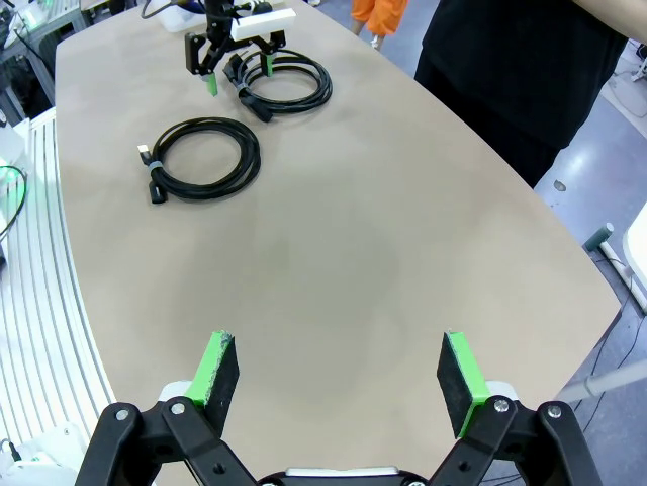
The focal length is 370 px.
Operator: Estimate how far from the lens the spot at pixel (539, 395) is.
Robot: About 33.9 centimeters.
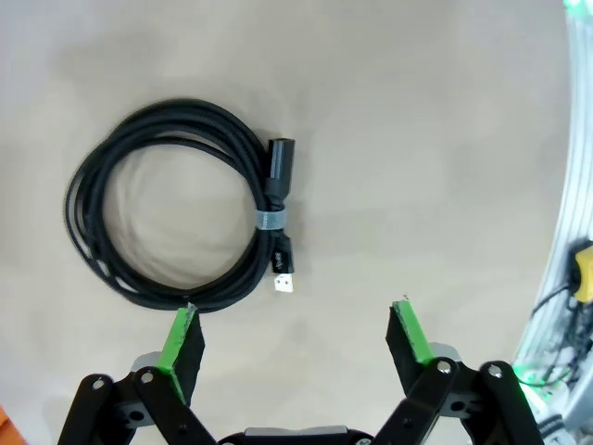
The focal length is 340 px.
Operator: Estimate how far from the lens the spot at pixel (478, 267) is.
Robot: About 23.7 centimeters.
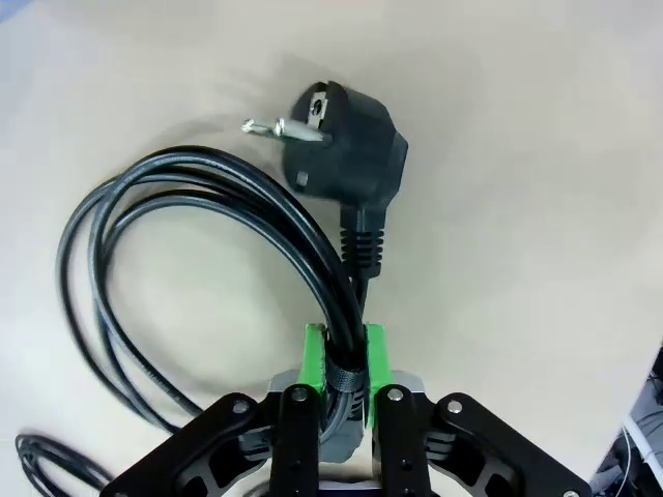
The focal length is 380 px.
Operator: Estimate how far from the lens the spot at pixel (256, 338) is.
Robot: About 17.8 centimeters.
